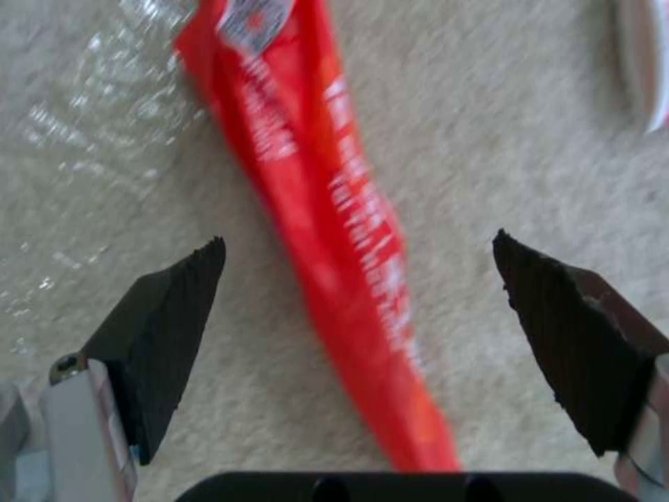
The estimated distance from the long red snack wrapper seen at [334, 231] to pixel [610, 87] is 17.3 centimetres.
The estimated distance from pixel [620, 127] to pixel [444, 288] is 12.5 centimetres.
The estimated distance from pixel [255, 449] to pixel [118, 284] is 7.2 centimetres.
